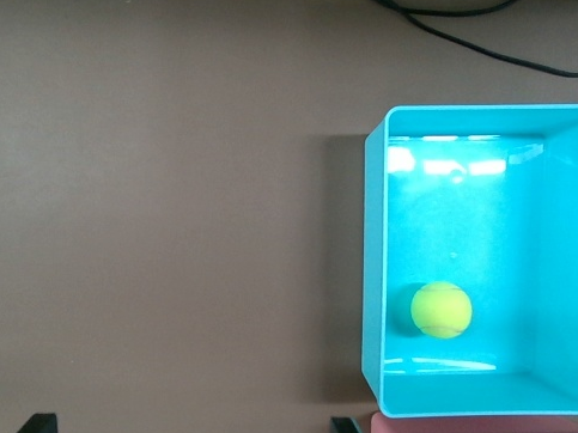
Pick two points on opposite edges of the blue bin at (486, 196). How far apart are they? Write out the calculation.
Real span ≈ 31.6 cm
Endpoints: (484, 105), (484, 414)
Span in the image = 414 - 105 = 309 px
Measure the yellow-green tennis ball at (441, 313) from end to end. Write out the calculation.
Real span ≈ 6.2 cm
Endpoints: (441, 282), (441, 337)
Span in the image = 337 - 282 = 55 px
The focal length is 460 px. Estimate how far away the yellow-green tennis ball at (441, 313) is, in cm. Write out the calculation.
Distance from the camera = focal length * real span / span in the image = 460 * 6.2 / 55 = 51.9 cm
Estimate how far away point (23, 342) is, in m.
0.574
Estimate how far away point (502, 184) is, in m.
0.556
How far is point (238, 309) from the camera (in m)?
0.571
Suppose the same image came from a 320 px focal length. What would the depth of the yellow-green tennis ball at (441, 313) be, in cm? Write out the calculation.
Distance from the camera = focal length * real span / span in the image = 320 * 6.2 / 55 = 36.1 cm
